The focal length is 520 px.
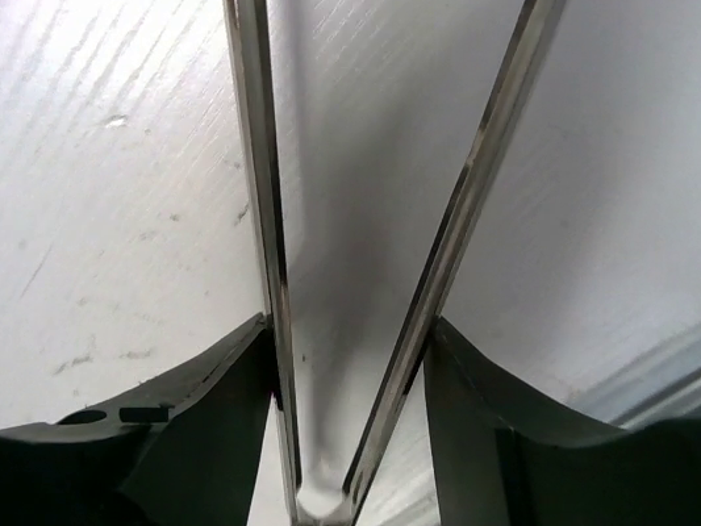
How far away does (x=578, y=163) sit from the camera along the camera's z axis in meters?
0.13

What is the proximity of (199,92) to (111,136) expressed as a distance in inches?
0.99

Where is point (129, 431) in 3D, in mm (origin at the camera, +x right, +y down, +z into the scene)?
(-29, 22, 68)

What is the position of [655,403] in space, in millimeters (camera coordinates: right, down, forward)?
(121, 56, 198)

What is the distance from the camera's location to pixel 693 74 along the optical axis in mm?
116

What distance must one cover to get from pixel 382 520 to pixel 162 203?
0.538ft

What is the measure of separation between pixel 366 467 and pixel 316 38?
153 millimetres

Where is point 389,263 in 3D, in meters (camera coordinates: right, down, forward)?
(0.011, 0.000, 0.146)

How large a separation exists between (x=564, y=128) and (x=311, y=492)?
0.17 m

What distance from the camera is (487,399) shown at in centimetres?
8.5

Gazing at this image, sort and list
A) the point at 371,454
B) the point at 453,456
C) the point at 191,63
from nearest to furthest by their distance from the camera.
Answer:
the point at 453,456, the point at 191,63, the point at 371,454

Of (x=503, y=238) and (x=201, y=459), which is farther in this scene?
(x=503, y=238)

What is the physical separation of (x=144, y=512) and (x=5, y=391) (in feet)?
0.47

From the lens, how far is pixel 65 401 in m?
0.18

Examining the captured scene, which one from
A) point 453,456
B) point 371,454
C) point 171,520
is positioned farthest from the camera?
point 371,454

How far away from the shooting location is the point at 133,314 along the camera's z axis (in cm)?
15.7

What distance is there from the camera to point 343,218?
0.452 feet

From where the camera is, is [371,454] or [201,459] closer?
[201,459]

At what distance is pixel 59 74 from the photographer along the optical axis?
0.388 feet

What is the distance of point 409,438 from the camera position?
18.8 cm

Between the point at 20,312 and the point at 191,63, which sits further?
the point at 20,312

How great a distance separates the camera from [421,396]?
0.17 metres

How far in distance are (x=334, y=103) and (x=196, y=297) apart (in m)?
0.07
